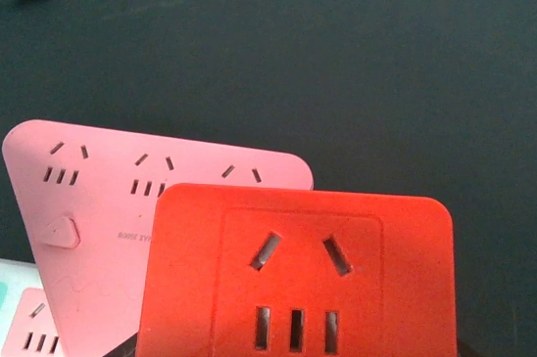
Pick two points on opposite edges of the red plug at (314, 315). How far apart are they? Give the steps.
True span ≈ 5.7 cm
Opposite edges: (142, 315), (454, 315)
Span in pixels = 454 - 142 = 312 px
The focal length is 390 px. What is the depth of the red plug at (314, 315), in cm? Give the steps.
Depth = focal length · true span / span in pixels = 390 · 5.7 / 312 = 7.1 cm
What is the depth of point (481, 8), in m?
0.296
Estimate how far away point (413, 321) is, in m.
0.069
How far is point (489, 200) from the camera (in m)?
0.241
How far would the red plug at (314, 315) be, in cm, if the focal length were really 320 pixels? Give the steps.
Depth = focal length · true span / span in pixels = 320 · 5.7 / 312 = 5.8 cm
